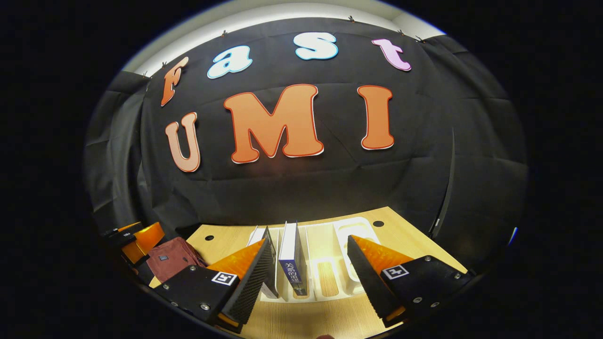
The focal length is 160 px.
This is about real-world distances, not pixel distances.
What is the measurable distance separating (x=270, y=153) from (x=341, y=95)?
1.298ft

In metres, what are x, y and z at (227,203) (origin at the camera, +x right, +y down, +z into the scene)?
(-0.368, 0.167, 0.673)

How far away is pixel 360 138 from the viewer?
0.586 metres

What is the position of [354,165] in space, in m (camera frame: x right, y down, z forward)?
(0.224, -0.040, 0.628)

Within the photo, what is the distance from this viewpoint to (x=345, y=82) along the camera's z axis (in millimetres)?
508

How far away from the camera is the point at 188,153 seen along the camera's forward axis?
57.0 cm

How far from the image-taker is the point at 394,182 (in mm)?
677

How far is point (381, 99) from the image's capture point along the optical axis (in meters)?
0.524

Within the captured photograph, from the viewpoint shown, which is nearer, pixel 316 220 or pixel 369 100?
pixel 369 100

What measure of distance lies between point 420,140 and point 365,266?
31.68 inches

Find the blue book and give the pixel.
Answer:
(291, 256)

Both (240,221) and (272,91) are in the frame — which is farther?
(240,221)

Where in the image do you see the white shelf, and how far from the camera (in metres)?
(356, 225), 0.430 metres

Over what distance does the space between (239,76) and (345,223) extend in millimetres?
771

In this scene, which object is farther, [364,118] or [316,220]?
[316,220]

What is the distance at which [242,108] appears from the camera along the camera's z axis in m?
0.523

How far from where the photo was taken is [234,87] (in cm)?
49.8

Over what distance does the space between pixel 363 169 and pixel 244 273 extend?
2.125ft

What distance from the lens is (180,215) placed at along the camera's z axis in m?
0.616
